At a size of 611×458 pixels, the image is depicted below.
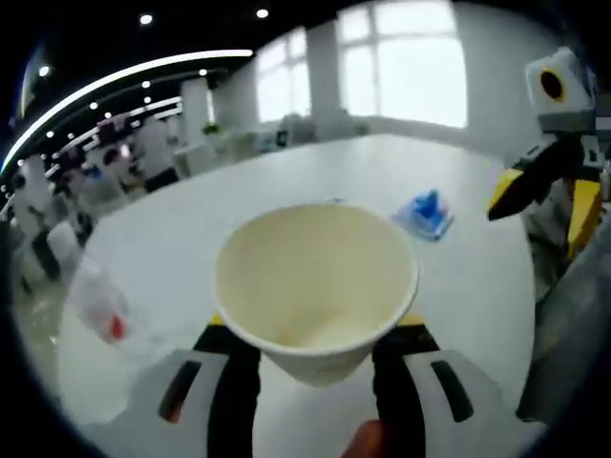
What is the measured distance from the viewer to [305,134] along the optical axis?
2.203 metres

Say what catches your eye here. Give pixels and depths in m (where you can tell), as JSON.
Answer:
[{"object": "cream paper cup", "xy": [315, 281], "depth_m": 0.107}, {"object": "clear plastic bottle", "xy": [100, 305]}, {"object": "blue packet", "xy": [426, 214], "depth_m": 0.345}]

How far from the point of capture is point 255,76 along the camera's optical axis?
346.2cm

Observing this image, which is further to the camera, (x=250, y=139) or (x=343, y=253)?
(x=250, y=139)

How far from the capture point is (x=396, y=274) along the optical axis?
0.078 meters

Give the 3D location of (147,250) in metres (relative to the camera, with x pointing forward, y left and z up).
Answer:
(0.324, 0.354, -0.057)

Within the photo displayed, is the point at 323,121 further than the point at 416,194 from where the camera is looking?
Yes

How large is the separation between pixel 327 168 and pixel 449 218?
1.526 feet

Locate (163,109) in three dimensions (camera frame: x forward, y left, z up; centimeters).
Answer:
(352.9, 385.8, 295.0)

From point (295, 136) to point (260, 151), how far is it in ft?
2.420

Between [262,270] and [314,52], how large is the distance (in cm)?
350.7

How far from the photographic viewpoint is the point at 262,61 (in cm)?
314.4

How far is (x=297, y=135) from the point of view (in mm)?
2150

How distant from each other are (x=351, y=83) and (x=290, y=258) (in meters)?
2.950

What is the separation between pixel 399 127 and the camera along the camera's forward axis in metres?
2.124

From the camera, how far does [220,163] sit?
2.539m

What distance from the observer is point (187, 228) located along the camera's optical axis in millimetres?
395

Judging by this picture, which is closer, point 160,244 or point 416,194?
point 160,244
